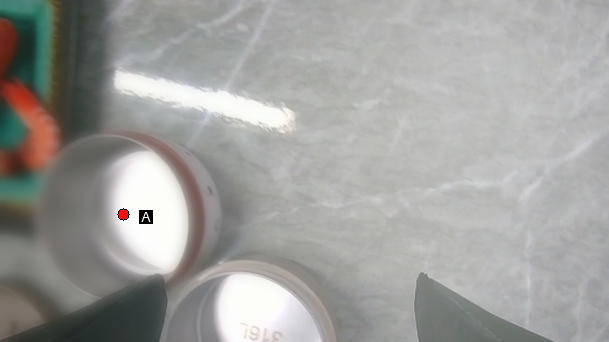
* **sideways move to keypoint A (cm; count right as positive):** -13.4
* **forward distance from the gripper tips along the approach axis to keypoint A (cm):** 14.3
